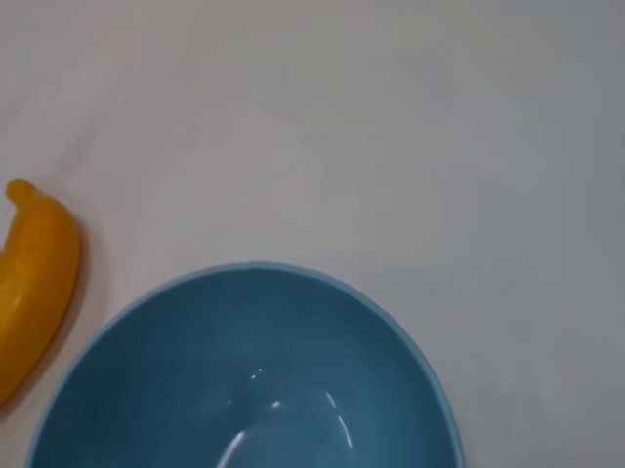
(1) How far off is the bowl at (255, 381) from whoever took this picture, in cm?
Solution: 25.6 cm
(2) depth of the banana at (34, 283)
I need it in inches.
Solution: 11.4 in
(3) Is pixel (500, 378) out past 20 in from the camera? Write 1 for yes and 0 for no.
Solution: 0
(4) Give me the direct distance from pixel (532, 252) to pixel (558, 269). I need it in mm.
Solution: 14 mm
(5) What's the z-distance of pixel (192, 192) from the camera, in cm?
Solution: 33.8 cm
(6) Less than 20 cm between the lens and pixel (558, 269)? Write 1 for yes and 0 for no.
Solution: 0
